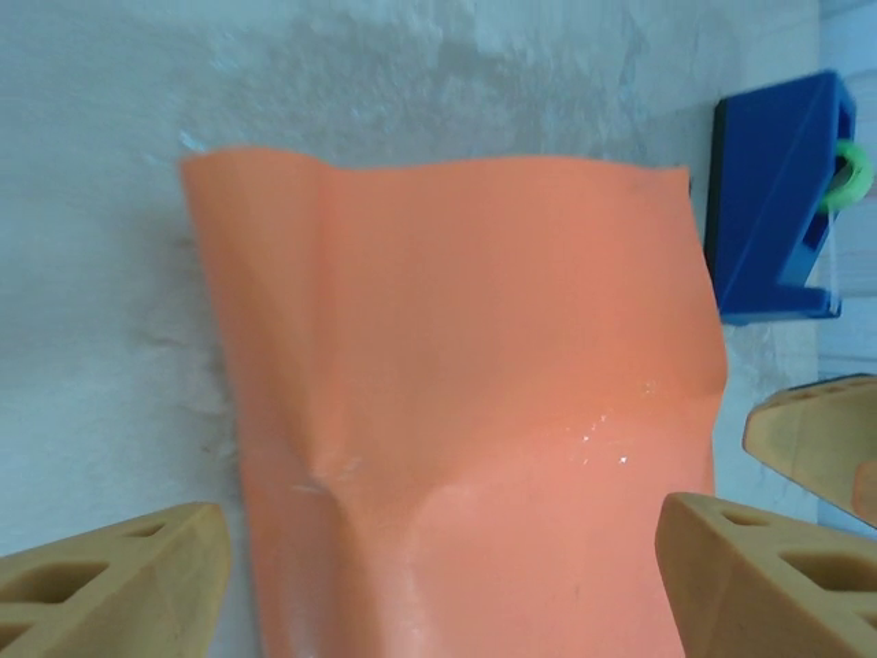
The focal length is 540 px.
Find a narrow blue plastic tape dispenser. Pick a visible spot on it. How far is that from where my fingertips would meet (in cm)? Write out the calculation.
Where the fingertips would meet: at (437, 520), depth ≈ 9.4 cm
Narrow blue plastic tape dispenser: at (774, 192), depth ≈ 32.9 cm
Forward = object depth - fingertip depth = 32.9 - 9.4 = 23.5 cm
Right of the fingertips ≈ 21.2 cm
Down from the fingertips ≈ -11.7 cm
Distance = √(forward² + right² + down²) = √(23.5² + 21.2² + (-11.7)²) = 33.7 cm
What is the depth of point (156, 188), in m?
0.134
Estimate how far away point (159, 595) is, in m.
0.073
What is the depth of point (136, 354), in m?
0.132
